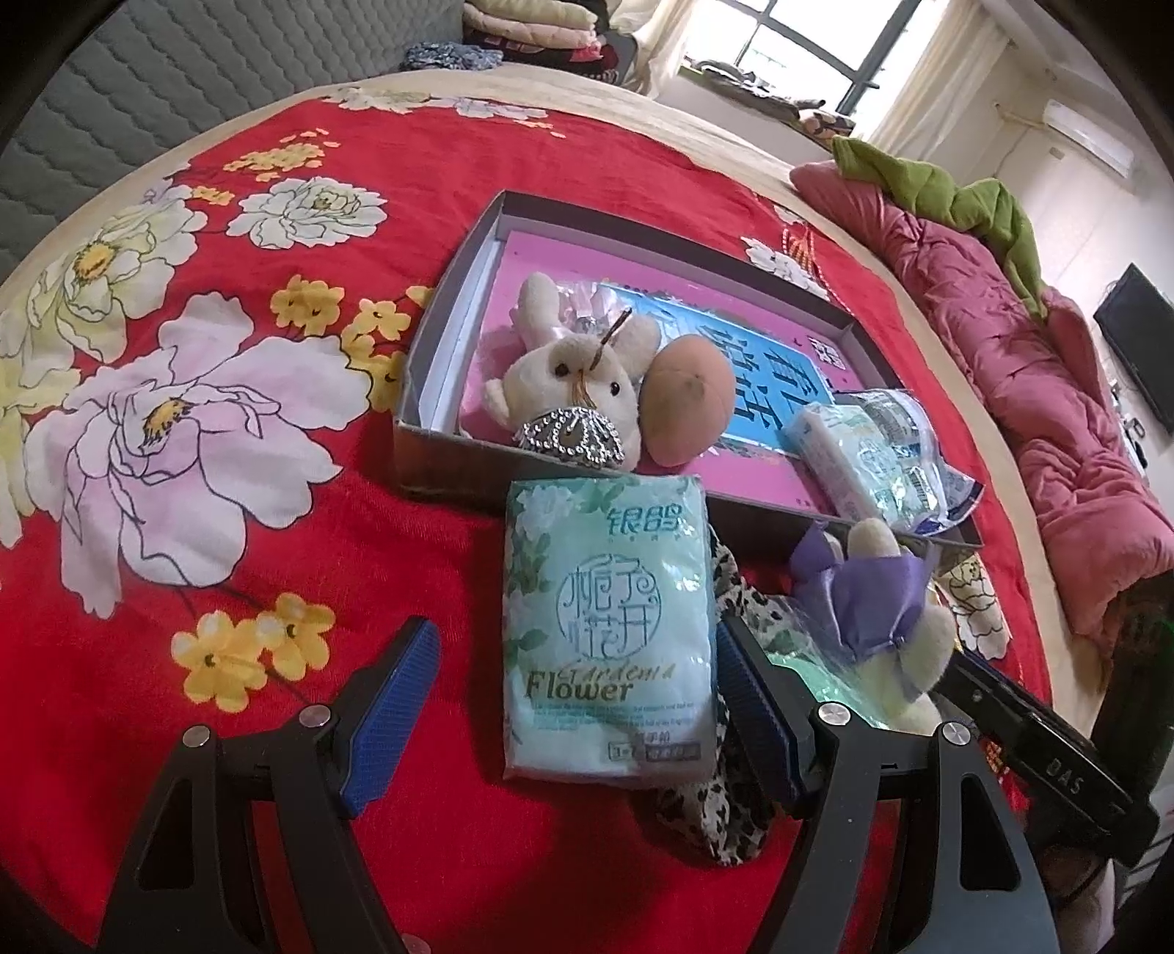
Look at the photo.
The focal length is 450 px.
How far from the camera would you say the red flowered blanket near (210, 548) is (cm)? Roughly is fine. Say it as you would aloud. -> Nine centimetres.
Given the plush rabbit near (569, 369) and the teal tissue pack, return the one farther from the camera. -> The plush rabbit.
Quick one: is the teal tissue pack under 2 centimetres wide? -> No.
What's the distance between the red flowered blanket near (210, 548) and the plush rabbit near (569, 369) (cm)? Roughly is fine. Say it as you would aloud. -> Twelve centimetres.
